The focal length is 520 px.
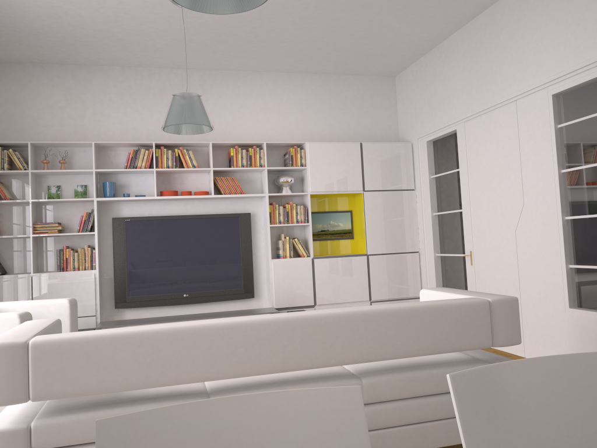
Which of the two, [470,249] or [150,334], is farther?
[470,249]

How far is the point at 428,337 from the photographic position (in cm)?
266

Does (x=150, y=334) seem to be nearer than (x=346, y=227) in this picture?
Yes

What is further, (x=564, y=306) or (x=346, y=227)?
(x=346, y=227)

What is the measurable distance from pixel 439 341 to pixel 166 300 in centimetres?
426

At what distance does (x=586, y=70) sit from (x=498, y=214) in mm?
1628

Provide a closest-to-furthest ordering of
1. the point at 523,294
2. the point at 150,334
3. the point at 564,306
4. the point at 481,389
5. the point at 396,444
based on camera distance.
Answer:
the point at 481,389, the point at 150,334, the point at 396,444, the point at 564,306, the point at 523,294

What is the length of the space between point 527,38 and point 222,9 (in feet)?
11.5

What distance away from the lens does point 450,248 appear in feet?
22.4

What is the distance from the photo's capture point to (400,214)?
6834mm

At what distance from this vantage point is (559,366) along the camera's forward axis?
3.71 ft

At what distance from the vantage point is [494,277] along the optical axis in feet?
17.6

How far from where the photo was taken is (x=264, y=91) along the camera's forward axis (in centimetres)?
688

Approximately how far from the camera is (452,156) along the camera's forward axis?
22.7 ft

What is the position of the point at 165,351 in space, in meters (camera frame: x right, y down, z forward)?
(-0.60, 0.62, 2.32)

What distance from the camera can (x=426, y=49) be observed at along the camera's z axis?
6368mm

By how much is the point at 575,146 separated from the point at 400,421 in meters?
2.96

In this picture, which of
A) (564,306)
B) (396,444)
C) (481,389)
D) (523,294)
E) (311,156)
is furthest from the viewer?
(311,156)

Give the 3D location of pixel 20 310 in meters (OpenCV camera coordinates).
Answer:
(-2.27, 0.80, 4.22)

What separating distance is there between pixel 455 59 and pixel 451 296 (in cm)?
369

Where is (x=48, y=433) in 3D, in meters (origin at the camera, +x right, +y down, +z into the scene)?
(-1.05, 0.93, 2.18)

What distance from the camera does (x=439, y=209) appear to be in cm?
675

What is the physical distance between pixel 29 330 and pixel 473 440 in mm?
2190
